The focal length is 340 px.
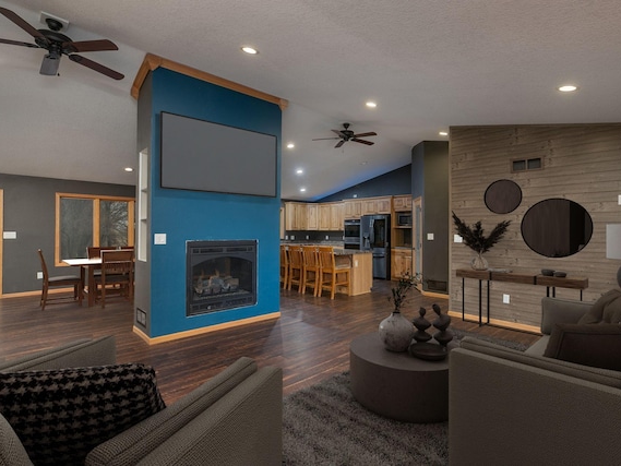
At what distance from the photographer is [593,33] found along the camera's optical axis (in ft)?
6.83

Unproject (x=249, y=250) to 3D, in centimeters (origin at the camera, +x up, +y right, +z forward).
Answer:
(-23, -80, 456)

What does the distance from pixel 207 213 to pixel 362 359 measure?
2.74 m

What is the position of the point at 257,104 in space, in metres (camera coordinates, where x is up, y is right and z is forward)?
(1.71, -0.70, 4.58)

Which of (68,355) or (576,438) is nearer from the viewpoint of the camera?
(576,438)

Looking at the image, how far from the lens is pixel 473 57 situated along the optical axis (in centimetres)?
262

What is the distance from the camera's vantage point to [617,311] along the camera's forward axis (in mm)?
1944

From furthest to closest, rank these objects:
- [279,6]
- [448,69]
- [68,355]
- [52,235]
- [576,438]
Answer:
[52,235]
[448,69]
[279,6]
[68,355]
[576,438]

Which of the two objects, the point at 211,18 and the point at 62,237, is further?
the point at 62,237

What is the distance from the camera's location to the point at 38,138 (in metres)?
5.26

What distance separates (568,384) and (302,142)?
5885 millimetres

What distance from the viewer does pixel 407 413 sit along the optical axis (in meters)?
2.08

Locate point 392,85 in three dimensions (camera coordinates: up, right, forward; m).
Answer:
(1.51, 0.84, 3.49)

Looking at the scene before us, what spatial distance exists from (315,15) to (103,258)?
4.68 m

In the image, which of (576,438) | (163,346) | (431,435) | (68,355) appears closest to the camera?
(576,438)

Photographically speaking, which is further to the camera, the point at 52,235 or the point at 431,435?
the point at 52,235

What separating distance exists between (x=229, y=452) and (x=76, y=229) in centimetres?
765

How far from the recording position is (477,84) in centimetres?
313

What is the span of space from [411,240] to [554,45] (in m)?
5.85

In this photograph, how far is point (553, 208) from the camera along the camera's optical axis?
4.14 meters

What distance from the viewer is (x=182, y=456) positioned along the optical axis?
0.85 m

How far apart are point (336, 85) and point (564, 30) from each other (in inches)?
83.2

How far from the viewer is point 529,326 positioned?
13.9 ft
